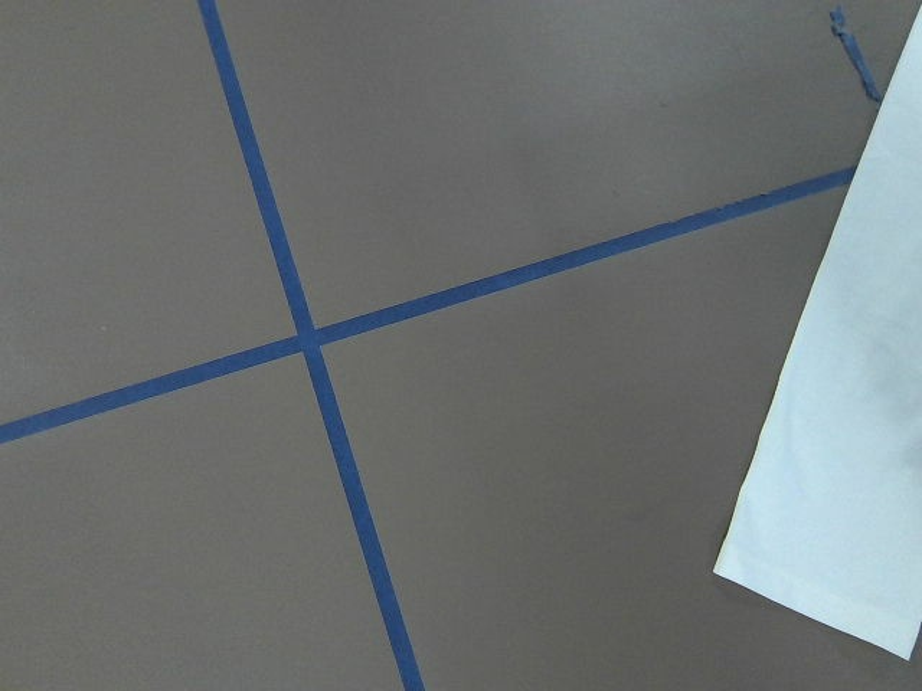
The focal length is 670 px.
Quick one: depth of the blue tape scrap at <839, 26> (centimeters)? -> 45.2 centimeters.
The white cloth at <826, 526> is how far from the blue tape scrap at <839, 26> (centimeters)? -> 33.2 centimeters.
